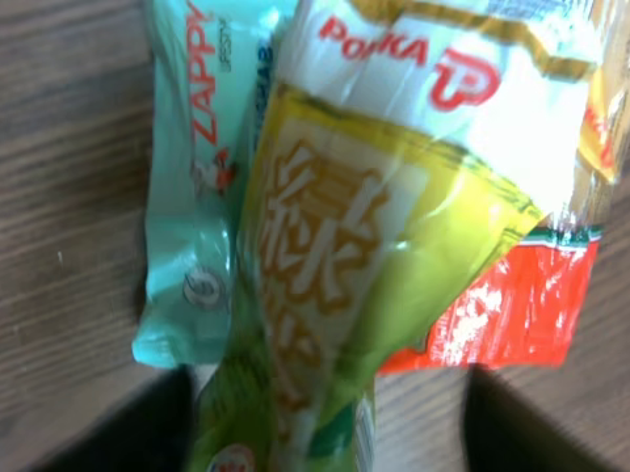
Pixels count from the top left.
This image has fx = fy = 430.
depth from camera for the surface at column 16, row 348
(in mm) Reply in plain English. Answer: From the lens, the surface at column 16, row 348 is about 140 millimeters away.
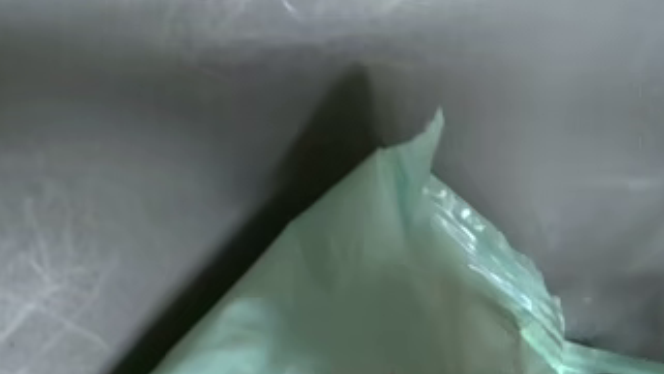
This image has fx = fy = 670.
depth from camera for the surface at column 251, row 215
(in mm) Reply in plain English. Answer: From the lens, the surface at column 251, row 215 is about 94 millimeters away.
